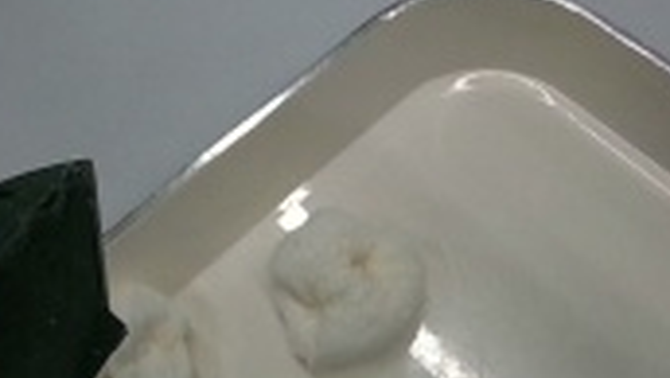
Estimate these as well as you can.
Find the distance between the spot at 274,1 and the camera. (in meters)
0.186 meters
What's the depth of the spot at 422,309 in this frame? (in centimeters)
14.7 centimeters
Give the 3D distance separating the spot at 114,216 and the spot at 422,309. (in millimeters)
63 millimeters
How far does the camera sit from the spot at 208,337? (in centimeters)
15.1 centimeters
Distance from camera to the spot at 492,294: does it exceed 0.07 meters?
Yes
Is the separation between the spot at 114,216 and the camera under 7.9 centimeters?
No
